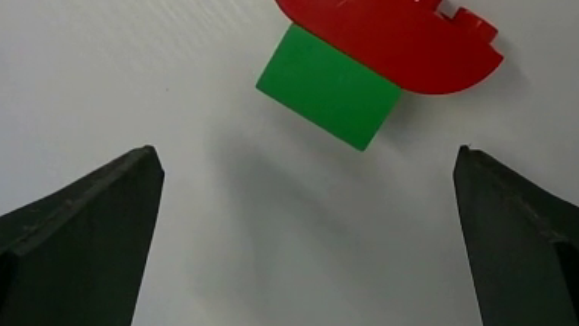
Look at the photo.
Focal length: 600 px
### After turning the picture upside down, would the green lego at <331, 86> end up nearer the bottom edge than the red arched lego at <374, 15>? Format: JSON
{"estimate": "no"}

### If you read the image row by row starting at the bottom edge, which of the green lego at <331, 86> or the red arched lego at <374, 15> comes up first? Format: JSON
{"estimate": "the green lego"}

